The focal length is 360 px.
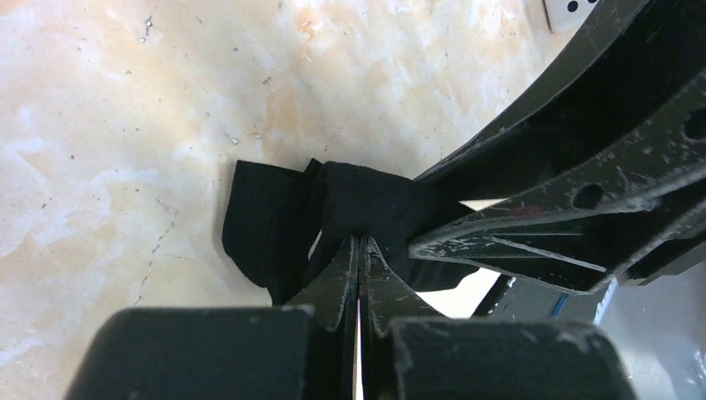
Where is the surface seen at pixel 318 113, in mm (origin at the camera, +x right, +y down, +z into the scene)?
(-20, -44, 182)

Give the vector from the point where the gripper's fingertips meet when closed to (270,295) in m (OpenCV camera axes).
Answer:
(-0.038, 0.021, 0.004)

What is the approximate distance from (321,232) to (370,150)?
73mm

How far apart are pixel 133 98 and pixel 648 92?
0.599 ft

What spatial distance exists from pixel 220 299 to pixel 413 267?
85mm

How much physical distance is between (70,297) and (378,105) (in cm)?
16.3

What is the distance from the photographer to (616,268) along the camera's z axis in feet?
0.428

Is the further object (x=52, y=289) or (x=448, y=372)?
(x=52, y=289)

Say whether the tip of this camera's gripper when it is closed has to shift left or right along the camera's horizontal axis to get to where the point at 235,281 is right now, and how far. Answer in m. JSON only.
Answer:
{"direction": "left", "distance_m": 0.053}

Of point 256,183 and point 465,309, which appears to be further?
point 465,309

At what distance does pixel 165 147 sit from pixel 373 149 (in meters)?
0.104

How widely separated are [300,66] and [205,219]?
8.6cm

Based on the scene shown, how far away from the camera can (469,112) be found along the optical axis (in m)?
0.252

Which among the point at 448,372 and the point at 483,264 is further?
the point at 483,264

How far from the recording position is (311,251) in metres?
0.150

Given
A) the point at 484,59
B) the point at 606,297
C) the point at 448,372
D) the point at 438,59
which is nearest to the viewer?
the point at 448,372

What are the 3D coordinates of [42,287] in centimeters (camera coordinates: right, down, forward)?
(-10.5, 2.9, 11.8)

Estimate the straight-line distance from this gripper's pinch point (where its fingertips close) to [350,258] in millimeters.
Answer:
30

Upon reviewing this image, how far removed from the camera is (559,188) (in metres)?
0.118

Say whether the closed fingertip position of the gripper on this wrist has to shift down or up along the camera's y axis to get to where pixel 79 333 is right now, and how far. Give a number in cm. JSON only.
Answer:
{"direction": "down", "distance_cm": 2.7}

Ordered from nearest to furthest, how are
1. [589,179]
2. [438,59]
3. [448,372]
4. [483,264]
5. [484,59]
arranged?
[448,372]
[589,179]
[483,264]
[438,59]
[484,59]

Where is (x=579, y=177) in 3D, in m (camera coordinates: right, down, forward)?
(0.070, -0.007, 0.113)

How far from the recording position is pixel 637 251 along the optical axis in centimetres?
12.0

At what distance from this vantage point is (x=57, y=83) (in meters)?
0.122

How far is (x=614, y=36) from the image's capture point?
114mm

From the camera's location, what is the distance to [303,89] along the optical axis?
178 mm

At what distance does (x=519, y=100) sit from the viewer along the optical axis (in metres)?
0.149
